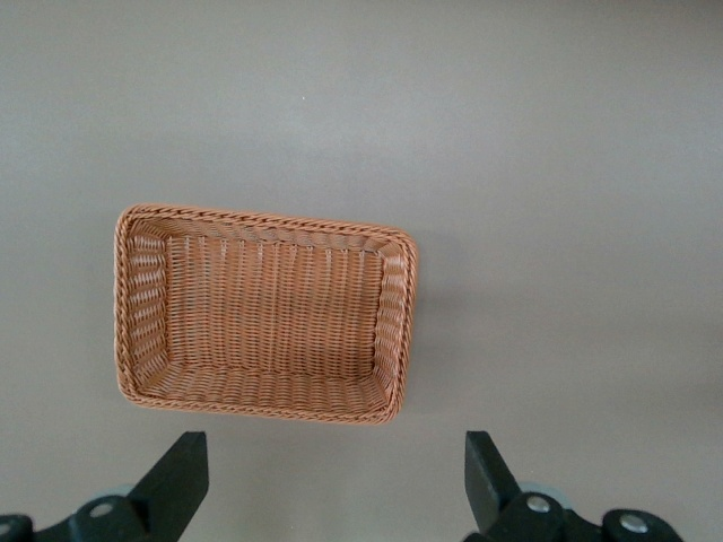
[request] What depth would a depth sensor at the camera report for pixel (206, 191)?
1: 0.876 m 2: 0.538 m
[reply] 2
[request] What depth would a depth sensor at the camera report for pixel (202, 343)?
1: 0.568 m 2: 0.292 m
[reply] 1
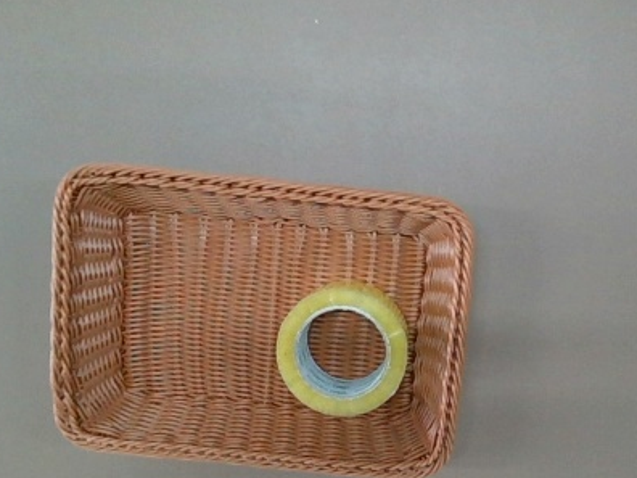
[request] What depth would a depth sensor at the camera report for pixel (361, 41)?
1: 0.552 m 2: 0.319 m
[reply] 1
[request] What depth would a depth sensor at the camera report for pixel (407, 34)?
1: 1.633 m 2: 0.945 m 3: 0.546 m 4: 2.824 m
[reply] 3
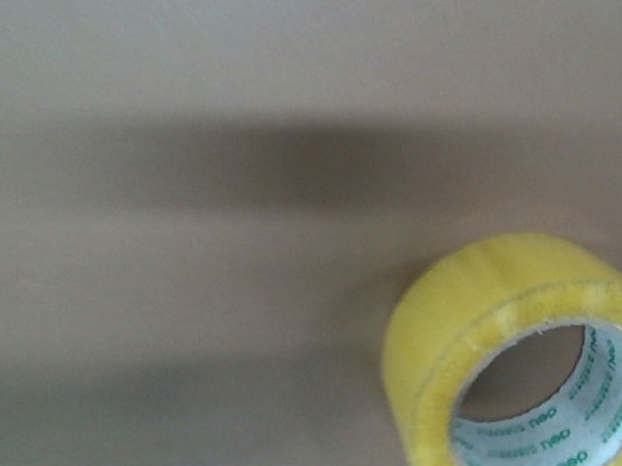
[request] What depth would a depth sensor at the camera report for pixel (24, 383)?
1: 0.400 m 2: 0.221 m
[reply] 2
[request] What depth would a depth sensor at the camera report for pixel (55, 183)?
1: 0.117 m 2: 0.199 m
[reply] 2
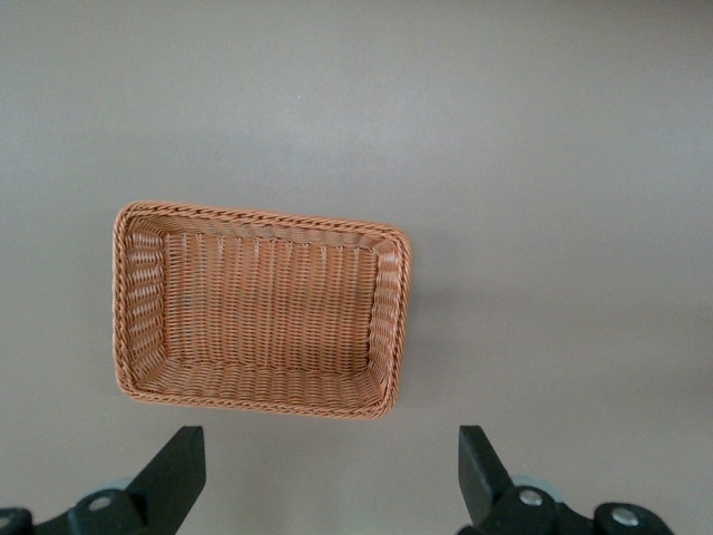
[request] What depth would a depth sensor at the camera report for pixel (448, 485)?
1: 0.909 m 2: 0.621 m
[reply] 2
[request] What depth would a depth sensor at the camera report for pixel (118, 372)?
1: 0.351 m 2: 0.758 m 3: 0.516 m 4: 0.239 m
[reply] 3
